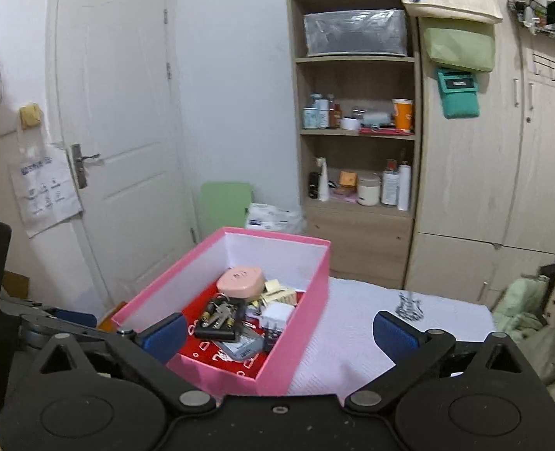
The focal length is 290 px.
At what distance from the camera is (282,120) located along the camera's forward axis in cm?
146.0

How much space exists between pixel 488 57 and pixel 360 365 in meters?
0.939

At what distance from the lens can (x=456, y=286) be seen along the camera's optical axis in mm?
1043

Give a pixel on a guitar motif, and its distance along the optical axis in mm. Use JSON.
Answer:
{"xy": [409, 307], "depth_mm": 455}

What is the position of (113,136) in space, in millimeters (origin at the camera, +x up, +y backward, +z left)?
(449, -1210, 797)

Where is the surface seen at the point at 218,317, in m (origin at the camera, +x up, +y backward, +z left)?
(-0.134, -0.402, 0.087)

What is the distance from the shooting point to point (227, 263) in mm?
554

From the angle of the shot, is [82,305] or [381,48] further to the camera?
[82,305]

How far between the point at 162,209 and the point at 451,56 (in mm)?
1584

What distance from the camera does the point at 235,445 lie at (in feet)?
0.134

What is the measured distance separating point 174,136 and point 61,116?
0.772 meters

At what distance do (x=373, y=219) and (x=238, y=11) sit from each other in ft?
4.320

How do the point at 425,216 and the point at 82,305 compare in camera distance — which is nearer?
the point at 425,216

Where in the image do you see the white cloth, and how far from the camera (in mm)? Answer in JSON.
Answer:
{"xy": [359, 330], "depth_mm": 417}

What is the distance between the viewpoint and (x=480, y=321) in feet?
1.297

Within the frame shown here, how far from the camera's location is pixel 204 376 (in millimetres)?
249

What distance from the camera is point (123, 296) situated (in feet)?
4.397

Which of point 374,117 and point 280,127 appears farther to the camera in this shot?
point 280,127

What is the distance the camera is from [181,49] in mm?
1468
